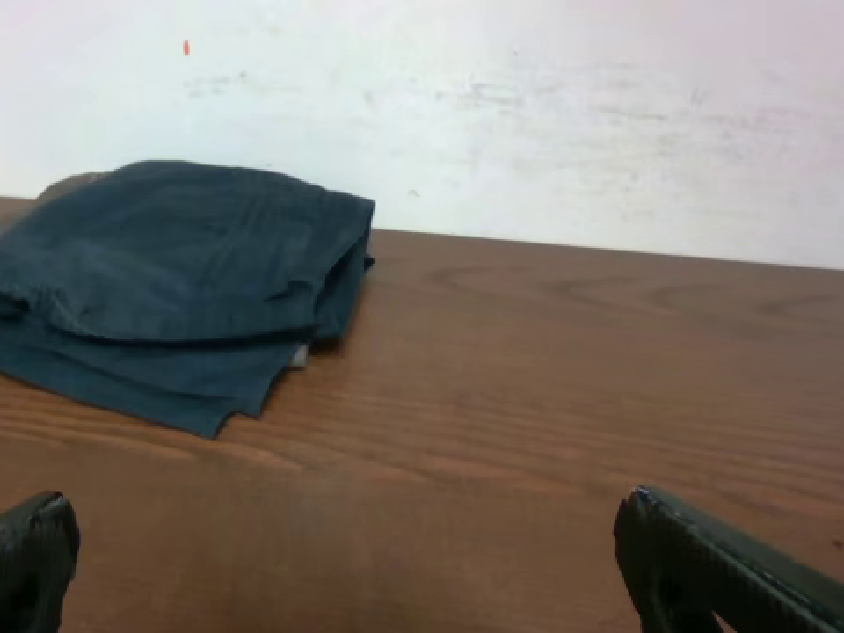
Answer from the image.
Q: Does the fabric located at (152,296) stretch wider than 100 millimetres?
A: yes
